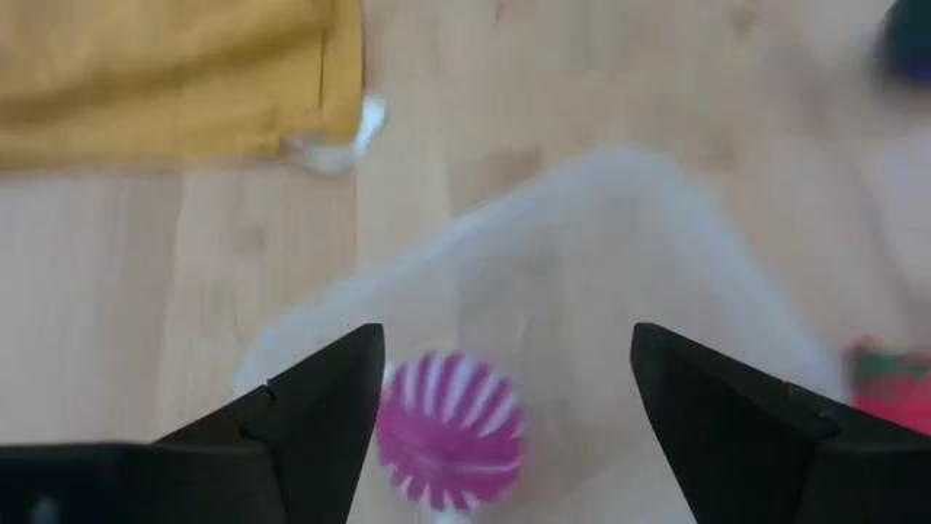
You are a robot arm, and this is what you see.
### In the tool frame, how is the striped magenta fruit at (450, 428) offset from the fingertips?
Left by 17 mm, then down by 49 mm, then forward by 33 mm.

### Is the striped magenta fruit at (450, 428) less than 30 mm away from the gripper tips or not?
Nope.

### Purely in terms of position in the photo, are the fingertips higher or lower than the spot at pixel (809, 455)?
Higher.

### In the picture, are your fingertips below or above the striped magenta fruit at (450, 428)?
Above.

